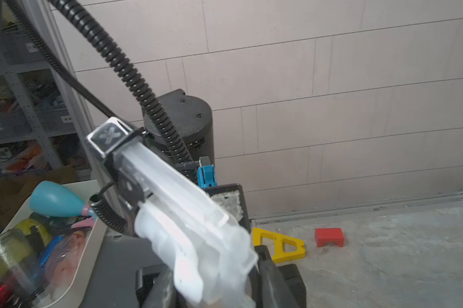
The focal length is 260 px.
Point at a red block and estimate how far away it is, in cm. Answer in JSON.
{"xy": [330, 238], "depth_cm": 62.7}
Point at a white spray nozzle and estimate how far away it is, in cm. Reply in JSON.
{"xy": [194, 242], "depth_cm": 8.8}
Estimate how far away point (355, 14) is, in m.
0.543
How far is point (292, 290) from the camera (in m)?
0.183
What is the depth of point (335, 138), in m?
0.682
